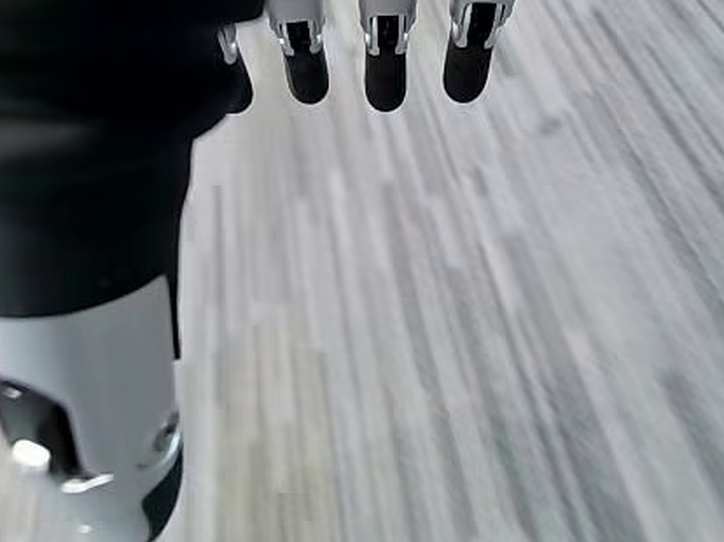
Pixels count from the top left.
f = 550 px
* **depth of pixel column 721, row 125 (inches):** 22
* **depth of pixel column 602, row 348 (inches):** 24
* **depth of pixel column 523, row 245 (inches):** 27
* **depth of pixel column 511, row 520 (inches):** 25
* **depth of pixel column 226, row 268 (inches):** 46
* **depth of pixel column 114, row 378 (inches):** 3
